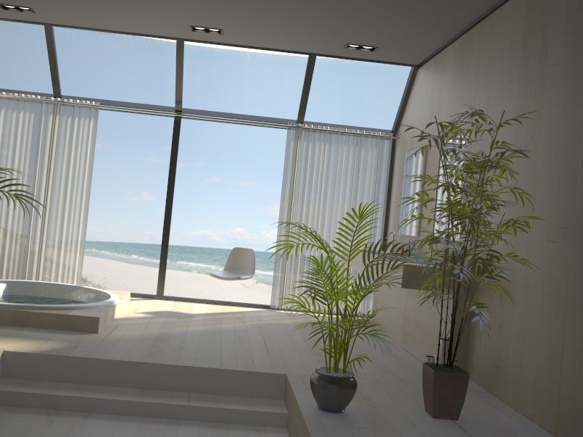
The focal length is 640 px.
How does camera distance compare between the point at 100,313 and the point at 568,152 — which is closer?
the point at 568,152

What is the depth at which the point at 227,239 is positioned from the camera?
57.1 feet

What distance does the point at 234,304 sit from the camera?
7.18 m

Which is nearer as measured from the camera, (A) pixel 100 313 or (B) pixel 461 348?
(B) pixel 461 348

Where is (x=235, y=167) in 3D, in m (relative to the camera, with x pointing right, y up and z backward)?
(-1.54, 1.41, -17.42)

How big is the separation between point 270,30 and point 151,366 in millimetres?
3307

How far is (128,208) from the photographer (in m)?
16.9

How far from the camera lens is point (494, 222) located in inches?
178

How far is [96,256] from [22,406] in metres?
13.3

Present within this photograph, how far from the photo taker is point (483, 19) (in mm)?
5055

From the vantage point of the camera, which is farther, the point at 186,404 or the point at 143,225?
the point at 143,225

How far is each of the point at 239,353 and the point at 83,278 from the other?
12.8m

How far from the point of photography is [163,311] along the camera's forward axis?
6271 mm

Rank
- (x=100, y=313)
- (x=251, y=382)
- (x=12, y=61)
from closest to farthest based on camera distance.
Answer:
1. (x=251, y=382)
2. (x=100, y=313)
3. (x=12, y=61)

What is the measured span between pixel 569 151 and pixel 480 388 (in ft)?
5.79

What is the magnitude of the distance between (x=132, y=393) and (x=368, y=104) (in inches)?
561

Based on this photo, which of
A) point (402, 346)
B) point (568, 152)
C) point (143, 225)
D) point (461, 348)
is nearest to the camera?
point (568, 152)

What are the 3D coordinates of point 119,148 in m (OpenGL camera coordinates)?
(-4.55, 1.84, -16.75)

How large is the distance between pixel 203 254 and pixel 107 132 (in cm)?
411

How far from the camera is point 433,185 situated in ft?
19.4

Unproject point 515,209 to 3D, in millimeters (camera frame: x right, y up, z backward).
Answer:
(1442, 58, -4217)

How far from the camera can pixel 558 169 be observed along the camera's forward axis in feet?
12.2

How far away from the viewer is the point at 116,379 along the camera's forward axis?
4.13m
